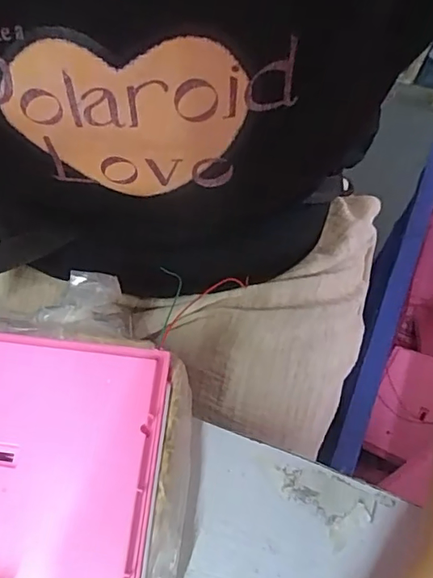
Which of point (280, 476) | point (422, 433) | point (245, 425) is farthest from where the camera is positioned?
point (422, 433)

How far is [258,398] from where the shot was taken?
0.358 metres

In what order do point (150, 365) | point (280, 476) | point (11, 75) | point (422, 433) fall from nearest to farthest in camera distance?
point (11, 75) → point (150, 365) → point (280, 476) → point (422, 433)

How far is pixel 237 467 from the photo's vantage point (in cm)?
28.0

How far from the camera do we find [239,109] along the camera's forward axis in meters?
0.218

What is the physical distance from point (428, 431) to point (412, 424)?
0.062 ft

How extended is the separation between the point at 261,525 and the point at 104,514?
0.095 meters

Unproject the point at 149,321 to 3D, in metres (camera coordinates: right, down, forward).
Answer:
(-0.052, 0.025, 0.381)

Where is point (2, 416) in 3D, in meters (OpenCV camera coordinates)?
(-0.101, 0.060, 0.225)

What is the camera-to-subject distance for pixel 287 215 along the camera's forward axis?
406 millimetres

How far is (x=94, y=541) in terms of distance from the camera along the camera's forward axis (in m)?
0.205

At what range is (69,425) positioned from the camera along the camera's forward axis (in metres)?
0.228

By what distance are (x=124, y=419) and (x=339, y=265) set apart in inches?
10.13

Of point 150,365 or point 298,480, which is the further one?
point 298,480

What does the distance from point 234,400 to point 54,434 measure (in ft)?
0.513

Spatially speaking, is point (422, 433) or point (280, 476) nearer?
point (280, 476)

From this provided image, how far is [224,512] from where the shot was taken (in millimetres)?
269

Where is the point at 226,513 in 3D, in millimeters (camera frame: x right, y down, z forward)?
(4, 120, 269)

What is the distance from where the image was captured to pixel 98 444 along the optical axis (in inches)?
8.85

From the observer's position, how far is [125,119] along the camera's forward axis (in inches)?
8.63

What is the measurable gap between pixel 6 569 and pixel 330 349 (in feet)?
0.920

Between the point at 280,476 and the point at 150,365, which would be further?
the point at 280,476

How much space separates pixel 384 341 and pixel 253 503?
37.8cm
